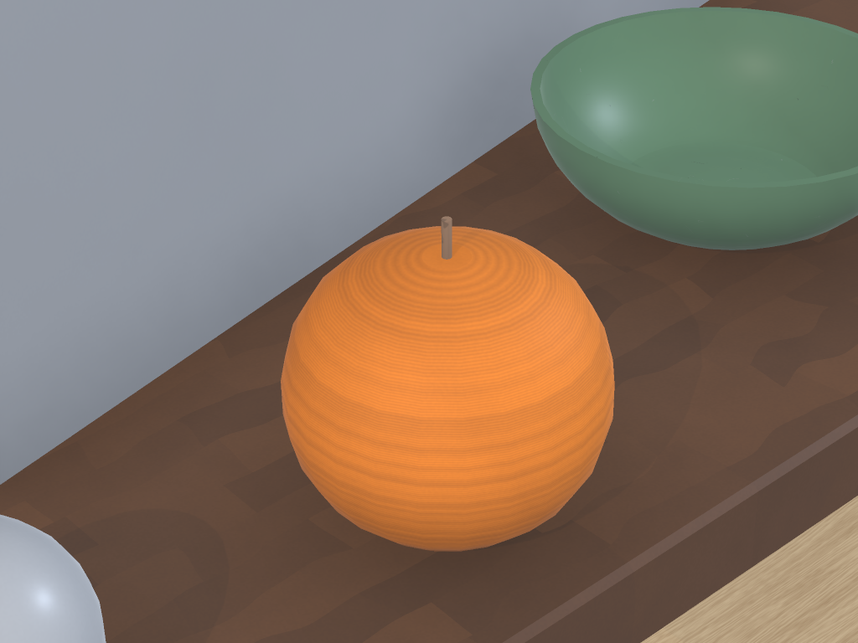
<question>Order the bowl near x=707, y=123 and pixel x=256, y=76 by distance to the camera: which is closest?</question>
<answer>pixel x=256, y=76</answer>
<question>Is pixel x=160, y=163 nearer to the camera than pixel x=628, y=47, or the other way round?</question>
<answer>pixel x=160, y=163</answer>
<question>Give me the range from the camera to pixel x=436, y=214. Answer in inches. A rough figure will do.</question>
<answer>about 25 in</answer>
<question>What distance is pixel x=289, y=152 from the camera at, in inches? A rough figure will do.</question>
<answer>about 22 in</answer>
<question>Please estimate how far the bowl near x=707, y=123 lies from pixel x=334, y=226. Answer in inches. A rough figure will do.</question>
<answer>about 5 in</answer>
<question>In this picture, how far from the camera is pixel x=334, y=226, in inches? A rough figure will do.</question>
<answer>about 24 in</answer>
